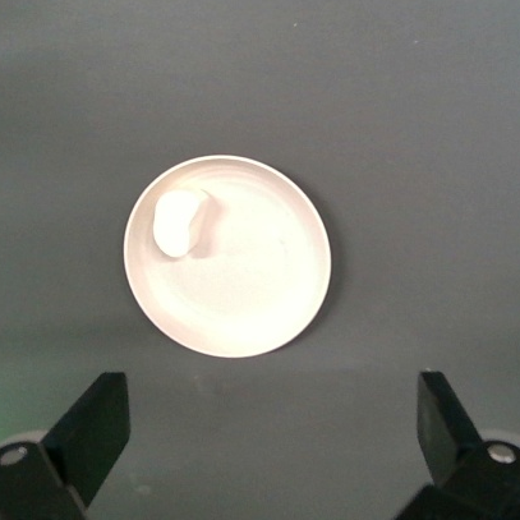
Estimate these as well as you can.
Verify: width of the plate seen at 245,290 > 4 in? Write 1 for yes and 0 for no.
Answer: 1
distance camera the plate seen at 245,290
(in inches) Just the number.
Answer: 19.1
